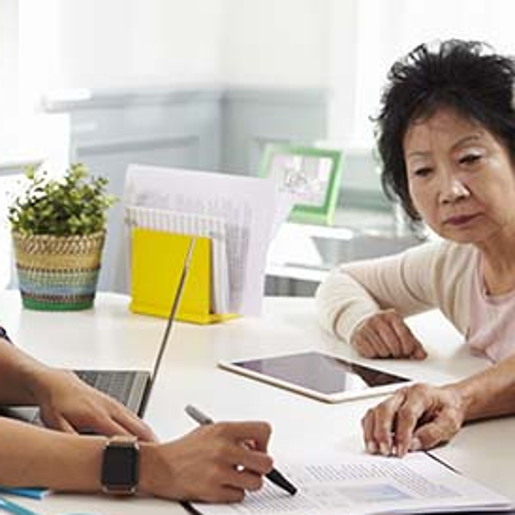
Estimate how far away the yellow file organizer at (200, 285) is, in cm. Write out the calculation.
Opposite edges: (130, 288), (226, 288)
Physical size ≈ 17.8 cm
Size in the image = 226 − 130 = 96 px
Focal length ≈ 1380 px
Distance = focal length × physical size / size in the image = 1380 × 17.8 / 96 = 255.9 cm
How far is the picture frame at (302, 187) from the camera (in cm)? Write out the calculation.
Opposite edges: (262, 167), (341, 167)
Physical size ≈ 23.2 cm
Size in the image = 341 − 262 = 79 px
Distance = focal length × physical size / size in the image = 1380 × 23.2 / 79 = 405.3 cm
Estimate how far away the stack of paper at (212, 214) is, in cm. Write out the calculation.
Opposite edges: (124, 220), (283, 220)
Physical size ≈ 28.8 cm
Size in the image = 283 − 124 = 159 px
Distance = focal length × physical size / size in the image = 1380 × 28.8 / 159 = 250.0 cm
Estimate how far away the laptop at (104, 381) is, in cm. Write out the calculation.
Opposite edges: (8, 414), (198, 238)
Physical size ≈ 37.8 cm
Size in the image = √((198 − 8)² + (414 − 238)²) = 259 px
Distance = focal length × physical size / size in the image = 1380 × 37.8 / 259 = 201.4 cm
